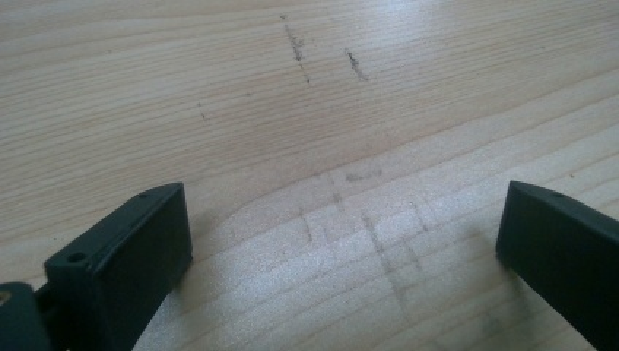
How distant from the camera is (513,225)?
0.262 ft

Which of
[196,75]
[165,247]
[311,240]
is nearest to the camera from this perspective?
[165,247]

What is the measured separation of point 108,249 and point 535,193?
0.302 ft

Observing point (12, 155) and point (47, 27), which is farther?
point (47, 27)

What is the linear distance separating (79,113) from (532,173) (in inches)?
6.59

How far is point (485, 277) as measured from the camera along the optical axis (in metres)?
0.09

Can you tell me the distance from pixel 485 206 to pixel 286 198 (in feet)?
0.21

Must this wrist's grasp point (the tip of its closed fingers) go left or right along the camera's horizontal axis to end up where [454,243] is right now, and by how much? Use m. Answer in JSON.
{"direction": "right", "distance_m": 0.035}

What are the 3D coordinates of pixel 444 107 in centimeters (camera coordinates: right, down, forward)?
(5.1, -2.6, 12.1)

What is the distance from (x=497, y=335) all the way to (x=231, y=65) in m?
0.13

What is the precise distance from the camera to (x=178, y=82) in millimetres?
127

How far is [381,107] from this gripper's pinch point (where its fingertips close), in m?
0.04

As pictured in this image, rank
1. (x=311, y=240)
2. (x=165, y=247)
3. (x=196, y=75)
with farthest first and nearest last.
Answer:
(x=196, y=75), (x=311, y=240), (x=165, y=247)

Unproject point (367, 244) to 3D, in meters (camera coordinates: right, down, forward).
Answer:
(0.018, 0.022, 0.098)

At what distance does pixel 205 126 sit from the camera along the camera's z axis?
0.12 metres

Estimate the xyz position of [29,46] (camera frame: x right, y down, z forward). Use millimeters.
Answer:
(-121, -56, 136)

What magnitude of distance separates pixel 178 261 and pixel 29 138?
0.09m

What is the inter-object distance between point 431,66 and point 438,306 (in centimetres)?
9.2

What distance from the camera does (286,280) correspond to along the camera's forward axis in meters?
0.09

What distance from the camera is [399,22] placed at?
14.1cm

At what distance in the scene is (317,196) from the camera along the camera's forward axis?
105 millimetres

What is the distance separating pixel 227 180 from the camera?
10.8 centimetres

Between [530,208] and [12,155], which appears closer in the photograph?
[530,208]

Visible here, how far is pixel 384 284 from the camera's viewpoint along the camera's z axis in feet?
0.30

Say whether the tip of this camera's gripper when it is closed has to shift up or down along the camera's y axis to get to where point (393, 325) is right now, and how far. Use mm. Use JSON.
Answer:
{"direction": "down", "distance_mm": 34}

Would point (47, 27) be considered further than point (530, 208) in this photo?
Yes

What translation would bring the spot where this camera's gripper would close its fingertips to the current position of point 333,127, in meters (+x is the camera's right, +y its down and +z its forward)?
(-0.001, -0.025, 0.003)
